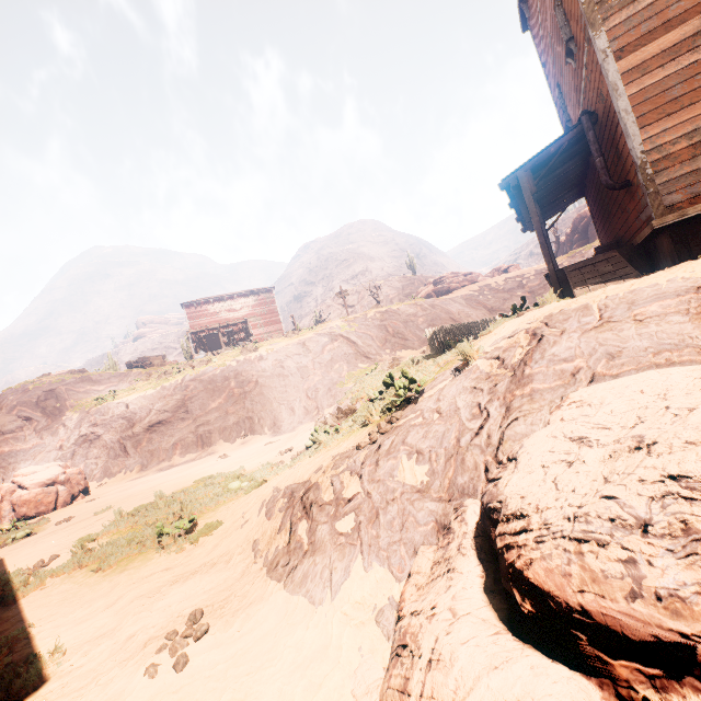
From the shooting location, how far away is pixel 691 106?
5.96m

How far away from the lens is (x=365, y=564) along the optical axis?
11.7 feet

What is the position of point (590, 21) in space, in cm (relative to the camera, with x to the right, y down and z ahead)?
(446, -611, 651)

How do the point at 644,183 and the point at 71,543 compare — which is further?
the point at 71,543

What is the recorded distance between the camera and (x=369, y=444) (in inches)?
207

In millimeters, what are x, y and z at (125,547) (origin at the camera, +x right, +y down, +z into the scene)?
(-4485, 3918, 6984)

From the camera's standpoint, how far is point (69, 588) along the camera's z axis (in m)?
5.98

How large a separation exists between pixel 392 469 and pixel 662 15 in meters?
8.87

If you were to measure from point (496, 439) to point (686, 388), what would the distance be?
1507mm

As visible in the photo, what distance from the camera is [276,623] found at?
3584 mm

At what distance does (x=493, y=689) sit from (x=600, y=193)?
1272 centimetres

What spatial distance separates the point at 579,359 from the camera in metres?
3.31

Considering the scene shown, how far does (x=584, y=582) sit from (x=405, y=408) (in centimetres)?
436

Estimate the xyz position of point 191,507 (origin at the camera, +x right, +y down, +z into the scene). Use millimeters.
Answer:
(-3561, 3512, 7832)

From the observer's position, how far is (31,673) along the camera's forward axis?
379 cm

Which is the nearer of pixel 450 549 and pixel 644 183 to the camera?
pixel 450 549

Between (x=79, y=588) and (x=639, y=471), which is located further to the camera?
(x=79, y=588)

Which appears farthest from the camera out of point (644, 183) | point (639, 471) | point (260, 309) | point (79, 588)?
point (260, 309)

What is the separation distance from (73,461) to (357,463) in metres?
23.0

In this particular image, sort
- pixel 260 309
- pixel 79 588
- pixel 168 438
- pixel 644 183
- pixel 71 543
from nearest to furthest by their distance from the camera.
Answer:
pixel 79 588, pixel 644 183, pixel 71 543, pixel 168 438, pixel 260 309

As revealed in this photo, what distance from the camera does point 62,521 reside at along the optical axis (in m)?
11.6

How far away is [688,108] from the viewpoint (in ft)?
19.6

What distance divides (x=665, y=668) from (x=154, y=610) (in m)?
5.34
